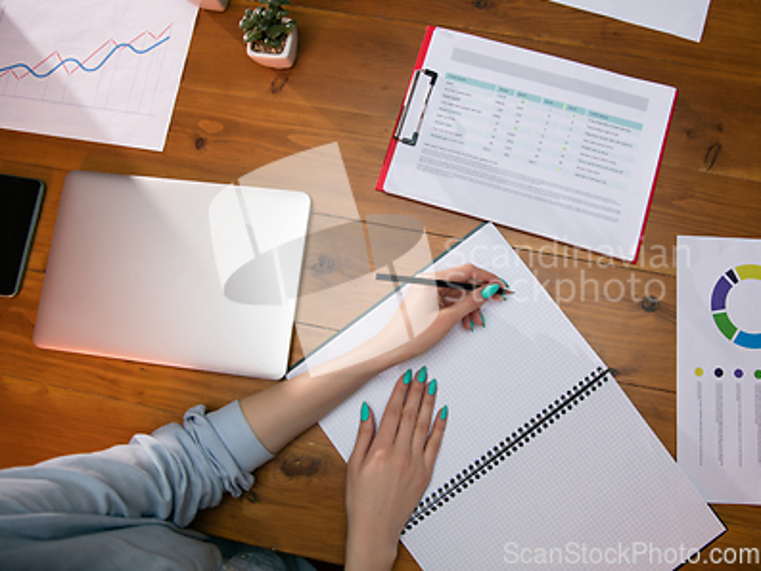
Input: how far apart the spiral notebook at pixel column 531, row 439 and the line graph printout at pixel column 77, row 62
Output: 734 millimetres
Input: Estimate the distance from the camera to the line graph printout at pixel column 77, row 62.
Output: 816 millimetres
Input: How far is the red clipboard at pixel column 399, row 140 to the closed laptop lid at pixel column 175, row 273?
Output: 310 millimetres
